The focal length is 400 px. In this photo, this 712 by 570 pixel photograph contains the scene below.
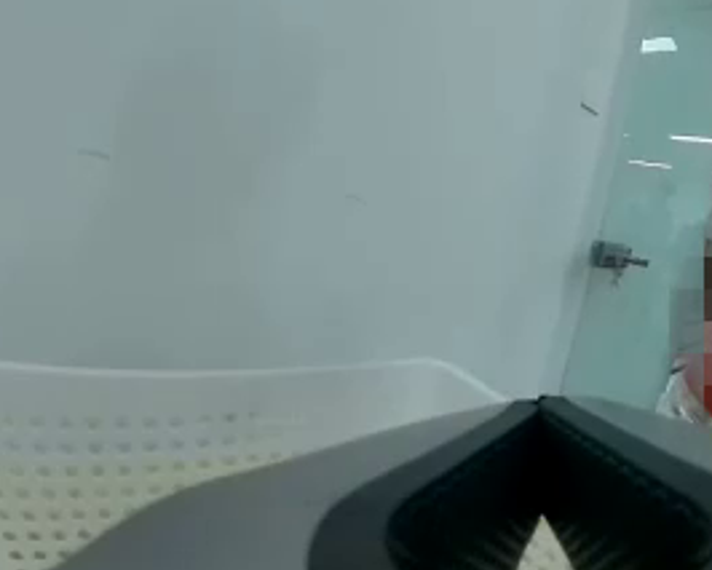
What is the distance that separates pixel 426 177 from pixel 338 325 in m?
0.350

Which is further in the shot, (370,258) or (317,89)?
(370,258)

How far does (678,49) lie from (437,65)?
97.8cm

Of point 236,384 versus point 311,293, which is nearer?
point 236,384

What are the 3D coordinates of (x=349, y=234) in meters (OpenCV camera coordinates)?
(-0.015, -0.096, 0.810)

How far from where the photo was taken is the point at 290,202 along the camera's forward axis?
748mm

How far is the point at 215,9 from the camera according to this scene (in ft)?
1.937

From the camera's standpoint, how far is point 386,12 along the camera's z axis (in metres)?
0.670

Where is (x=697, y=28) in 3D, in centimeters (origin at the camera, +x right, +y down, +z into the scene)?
(117.5, -94.0, 90.9)

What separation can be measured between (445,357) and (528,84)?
71.1 cm

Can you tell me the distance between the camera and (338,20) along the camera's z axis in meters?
0.653

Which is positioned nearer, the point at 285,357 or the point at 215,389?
the point at 215,389

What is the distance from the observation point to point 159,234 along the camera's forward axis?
2.269 feet

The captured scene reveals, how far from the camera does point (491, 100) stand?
811 mm

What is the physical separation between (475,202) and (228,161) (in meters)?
0.520

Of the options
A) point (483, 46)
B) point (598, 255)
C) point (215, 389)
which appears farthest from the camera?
point (598, 255)

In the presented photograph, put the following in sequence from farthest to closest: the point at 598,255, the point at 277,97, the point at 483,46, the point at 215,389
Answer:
the point at 598,255
the point at 483,46
the point at 277,97
the point at 215,389

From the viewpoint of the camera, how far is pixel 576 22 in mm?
807

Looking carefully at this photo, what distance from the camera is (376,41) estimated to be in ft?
2.259

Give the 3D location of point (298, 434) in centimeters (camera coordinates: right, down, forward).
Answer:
(-4.4, 10.5, 30.4)

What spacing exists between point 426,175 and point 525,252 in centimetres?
38.0

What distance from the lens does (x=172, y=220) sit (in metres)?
0.691

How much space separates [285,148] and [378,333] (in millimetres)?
425
